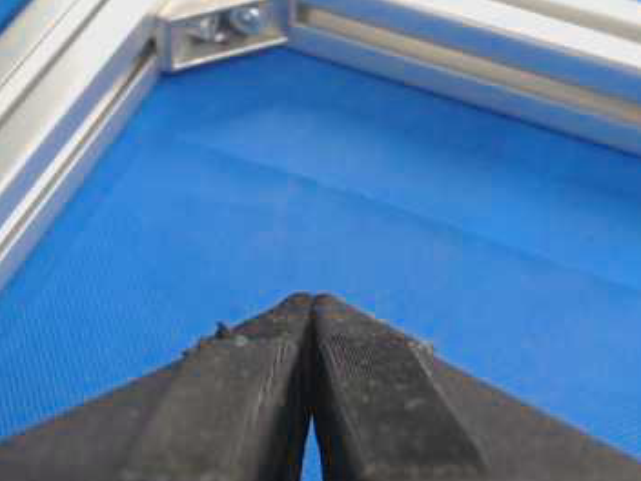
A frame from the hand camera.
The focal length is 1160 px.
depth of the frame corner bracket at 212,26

~0.319 meters

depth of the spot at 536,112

~0.317 meters

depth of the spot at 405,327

~0.274 meters

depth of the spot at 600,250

~0.294 meters

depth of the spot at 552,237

~0.296 meters

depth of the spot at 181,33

~0.315 meters

